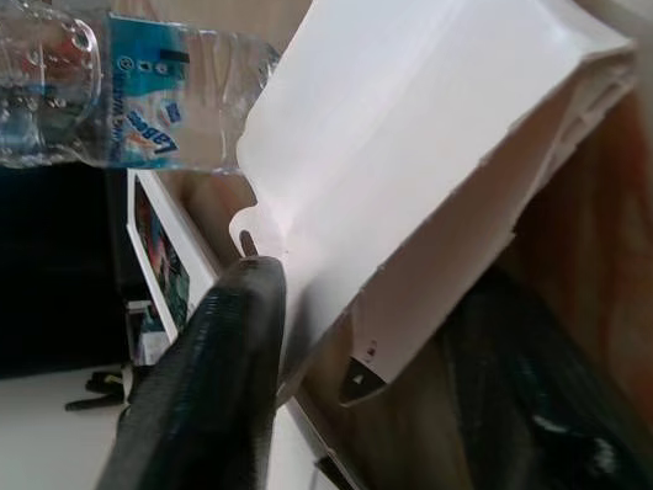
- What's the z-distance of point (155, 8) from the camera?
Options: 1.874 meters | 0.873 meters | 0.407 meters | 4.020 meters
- 0.407 meters
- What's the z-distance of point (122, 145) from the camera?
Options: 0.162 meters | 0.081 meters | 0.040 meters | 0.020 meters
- 0.162 meters
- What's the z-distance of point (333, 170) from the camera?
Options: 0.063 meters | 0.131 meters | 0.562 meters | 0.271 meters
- 0.131 meters
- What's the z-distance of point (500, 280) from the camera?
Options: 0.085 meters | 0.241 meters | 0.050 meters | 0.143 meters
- 0.085 meters
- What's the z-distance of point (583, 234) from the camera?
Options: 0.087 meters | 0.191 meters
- 0.087 meters
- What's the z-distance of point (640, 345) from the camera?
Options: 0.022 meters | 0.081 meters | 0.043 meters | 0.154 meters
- 0.081 meters
